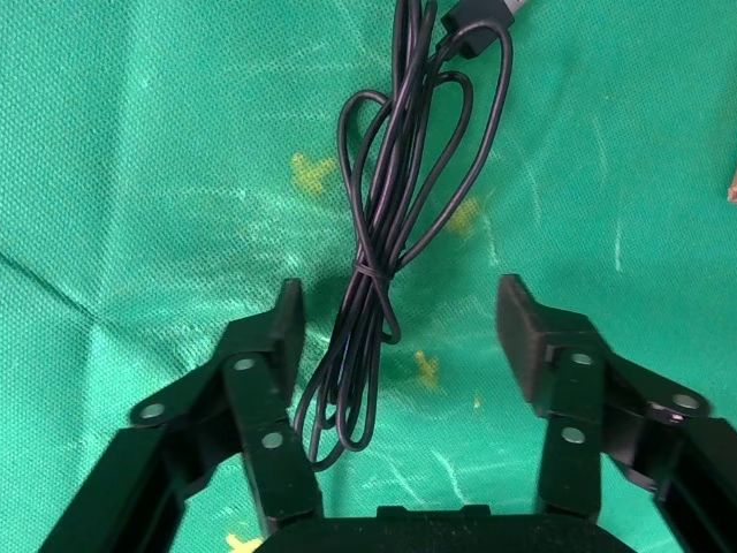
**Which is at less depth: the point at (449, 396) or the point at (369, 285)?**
The point at (369, 285)

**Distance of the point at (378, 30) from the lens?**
Approximately 0.153 m

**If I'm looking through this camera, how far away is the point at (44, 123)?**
Approximately 0.137 m

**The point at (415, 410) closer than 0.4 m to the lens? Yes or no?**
Yes

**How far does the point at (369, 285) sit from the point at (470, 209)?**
Approximately 0.048 m

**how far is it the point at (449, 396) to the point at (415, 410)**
Approximately 0.015 m

